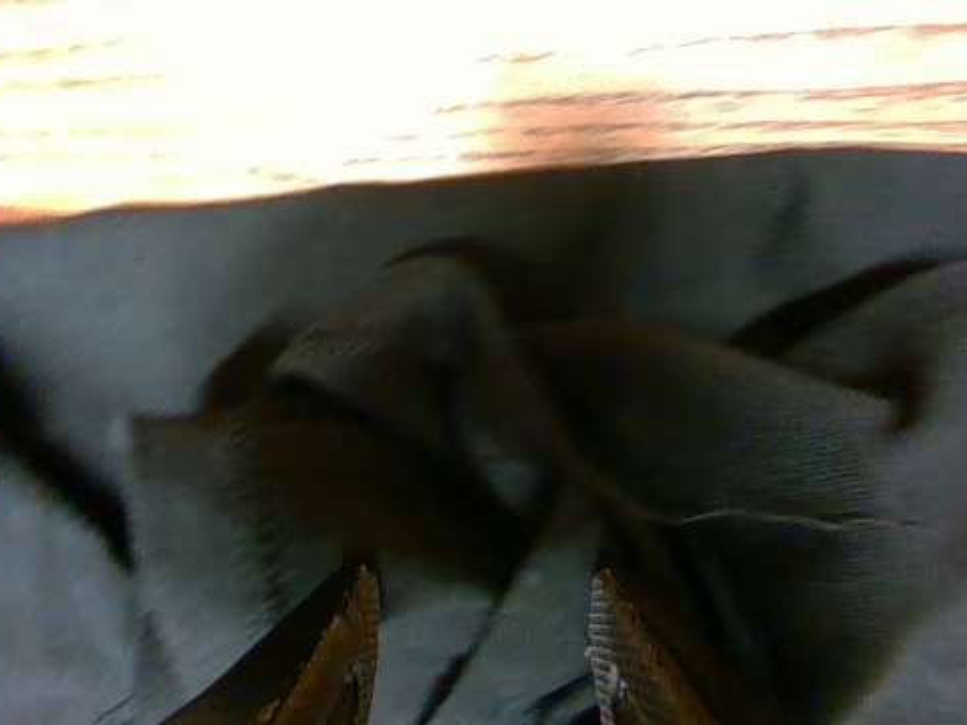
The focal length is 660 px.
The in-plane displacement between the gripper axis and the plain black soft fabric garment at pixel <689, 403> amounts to 3.9 cm right and 1.3 cm up.
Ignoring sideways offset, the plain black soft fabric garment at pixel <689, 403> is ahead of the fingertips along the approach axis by 3.7 cm.
